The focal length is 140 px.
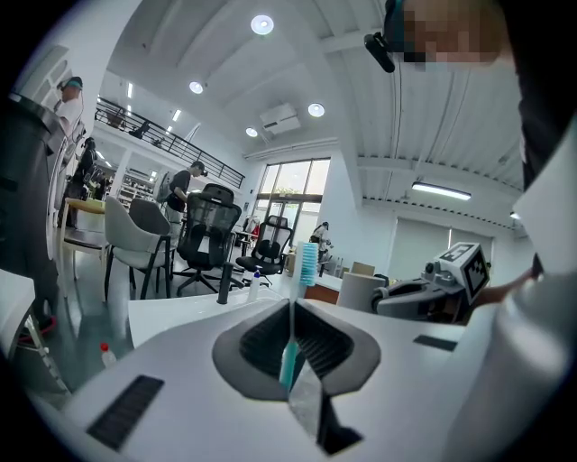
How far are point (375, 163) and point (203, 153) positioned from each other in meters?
6.341

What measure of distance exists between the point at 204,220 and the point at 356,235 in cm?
372.4

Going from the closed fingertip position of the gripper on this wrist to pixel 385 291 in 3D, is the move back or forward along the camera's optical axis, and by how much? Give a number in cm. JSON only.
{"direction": "forward", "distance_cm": 6.9}

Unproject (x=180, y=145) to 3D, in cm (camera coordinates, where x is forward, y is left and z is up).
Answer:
(409.4, 434.2, 348.5)

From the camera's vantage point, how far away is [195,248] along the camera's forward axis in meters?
1.119

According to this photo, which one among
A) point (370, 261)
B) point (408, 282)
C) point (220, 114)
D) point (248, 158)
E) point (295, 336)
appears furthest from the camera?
point (248, 158)

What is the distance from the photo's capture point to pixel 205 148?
4844 mm

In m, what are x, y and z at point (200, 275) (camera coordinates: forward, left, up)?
(1.342, 0.988, -0.495)

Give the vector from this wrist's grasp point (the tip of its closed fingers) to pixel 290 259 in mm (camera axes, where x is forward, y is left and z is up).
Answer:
(3652, -60, -722)

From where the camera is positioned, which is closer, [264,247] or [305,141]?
[264,247]

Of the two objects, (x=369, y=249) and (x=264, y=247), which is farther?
(x=369, y=249)

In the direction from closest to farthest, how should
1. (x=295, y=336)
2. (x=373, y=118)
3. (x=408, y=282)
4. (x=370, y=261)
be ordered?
(x=295, y=336) < (x=408, y=282) < (x=373, y=118) < (x=370, y=261)

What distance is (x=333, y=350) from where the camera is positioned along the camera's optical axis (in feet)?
0.201

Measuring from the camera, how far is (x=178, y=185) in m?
1.431

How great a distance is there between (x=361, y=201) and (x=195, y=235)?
3.819 metres

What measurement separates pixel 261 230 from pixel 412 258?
3877 mm

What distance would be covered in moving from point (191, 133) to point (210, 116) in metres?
1.103

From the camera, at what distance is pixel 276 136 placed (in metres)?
5.738

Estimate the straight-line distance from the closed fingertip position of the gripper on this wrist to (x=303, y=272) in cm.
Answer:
2.4

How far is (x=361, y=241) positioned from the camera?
11.689 ft

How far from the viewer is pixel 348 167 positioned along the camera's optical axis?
2188mm

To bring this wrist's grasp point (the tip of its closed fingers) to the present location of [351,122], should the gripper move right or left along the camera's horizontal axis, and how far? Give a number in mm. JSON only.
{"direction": "right", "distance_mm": 805}

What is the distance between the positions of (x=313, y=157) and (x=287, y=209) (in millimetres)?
2434

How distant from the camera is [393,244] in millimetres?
3164

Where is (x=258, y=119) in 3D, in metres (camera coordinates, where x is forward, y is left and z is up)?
(4.752, 1.274, 4.780)

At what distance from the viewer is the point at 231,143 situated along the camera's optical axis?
5681 mm

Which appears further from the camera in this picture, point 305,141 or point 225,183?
point 225,183
